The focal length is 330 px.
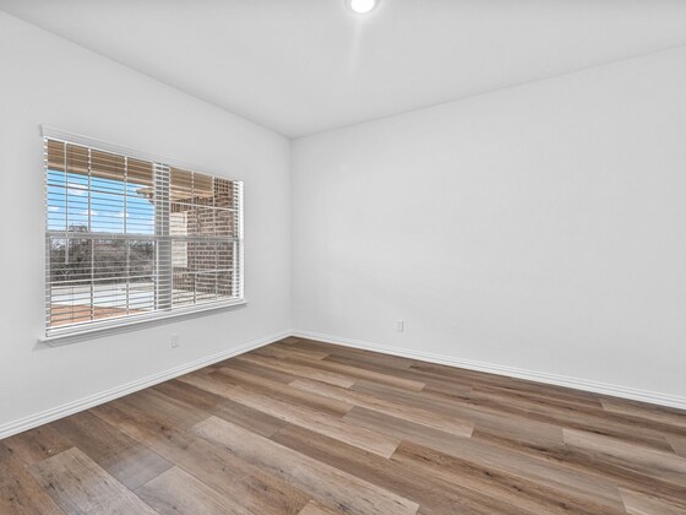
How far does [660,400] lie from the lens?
2.57 metres

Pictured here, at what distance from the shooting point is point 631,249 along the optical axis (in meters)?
2.63

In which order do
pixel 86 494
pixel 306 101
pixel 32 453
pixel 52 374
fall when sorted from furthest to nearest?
pixel 306 101
pixel 52 374
pixel 32 453
pixel 86 494

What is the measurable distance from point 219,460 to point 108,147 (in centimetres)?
234

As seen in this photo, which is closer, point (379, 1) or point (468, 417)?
point (379, 1)

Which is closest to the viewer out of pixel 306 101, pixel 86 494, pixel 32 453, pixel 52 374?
pixel 86 494

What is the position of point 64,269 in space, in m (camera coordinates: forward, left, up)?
(2.26, 1.98, -0.08)

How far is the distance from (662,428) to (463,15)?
2.98 meters

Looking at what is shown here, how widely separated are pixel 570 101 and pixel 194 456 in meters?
3.80

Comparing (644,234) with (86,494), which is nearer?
(86,494)

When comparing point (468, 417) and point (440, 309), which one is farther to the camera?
point (440, 309)

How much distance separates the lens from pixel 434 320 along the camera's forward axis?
3.43 m

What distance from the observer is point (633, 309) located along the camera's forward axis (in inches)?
104

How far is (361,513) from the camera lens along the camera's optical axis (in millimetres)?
1474

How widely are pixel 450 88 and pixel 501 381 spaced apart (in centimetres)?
270

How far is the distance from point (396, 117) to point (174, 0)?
232 cm

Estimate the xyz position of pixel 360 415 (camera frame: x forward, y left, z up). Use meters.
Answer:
(2.34, -0.12, -1.12)

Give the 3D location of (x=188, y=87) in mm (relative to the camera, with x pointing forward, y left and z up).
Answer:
(2930, 1415, 1543)

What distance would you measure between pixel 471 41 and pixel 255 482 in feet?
10.2

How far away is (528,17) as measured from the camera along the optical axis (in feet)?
7.09

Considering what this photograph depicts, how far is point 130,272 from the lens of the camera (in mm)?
2639

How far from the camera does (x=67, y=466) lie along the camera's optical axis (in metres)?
1.72

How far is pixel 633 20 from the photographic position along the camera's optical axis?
220 centimetres
